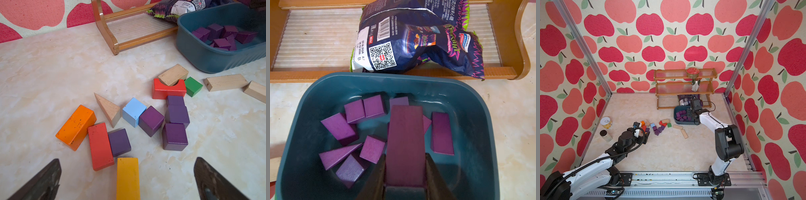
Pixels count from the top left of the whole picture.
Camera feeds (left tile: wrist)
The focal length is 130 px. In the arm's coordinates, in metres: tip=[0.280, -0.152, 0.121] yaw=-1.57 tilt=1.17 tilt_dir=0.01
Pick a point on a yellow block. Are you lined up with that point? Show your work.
Yellow block: pixel (127, 181)
Going straight down, the gripper lands at: (128, 183)
Gap right in the image ≈ -0.001 m
Gap up in the image ≈ 0.002 m
Image right, in the arm's axes = (cos(yaw), sin(yaw)) = (cos(-1.57), sin(-1.57)) = (0.001, -1.000)
Image up, in the arm's axes = (-sin(yaw), cos(yaw)) = (1.000, 0.001)
Move = gap right × image right + gap up × image up = -0.001 × (0.001, -1.000) + 0.002 × (1.000, 0.001) = (0.002, 0.001) m
Goal = tip + move = (0.280, -0.152) + (0.002, 0.001) = (0.282, -0.151) m
Distance to move = √(0.002² + 0.001²) = 0.002 m
Lined up (within 0.02 m)? 0.002 < 0.02, so yes
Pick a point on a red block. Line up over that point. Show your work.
Red block: pixel (99, 147)
Going straight down, the gripper lands at: (128, 183)
Gap right in the image ≈ -0.042 m
Gap up in the image ≈ 0.043 m
Image right, in the arm's axes = (cos(yaw), sin(yaw)) = (cos(-1.57), sin(-1.57)) = (0.001, -1.000)
Image up, in the arm's axes = (-sin(yaw), cos(yaw)) = (1.000, 0.001)
Move = gap right × image right + gap up × image up = -0.042 × (0.001, -1.000) + 0.043 × (1.000, 0.001) = (0.043, 0.042) m
Goal = tip + move = (0.280, -0.152) + (0.043, 0.042) = (0.323, -0.110) m
Distance to move = √(0.043² + 0.042²) = 0.060 m
Lined up before the move (within 0.02 m)? 0.060 ≥ 0.02, so no
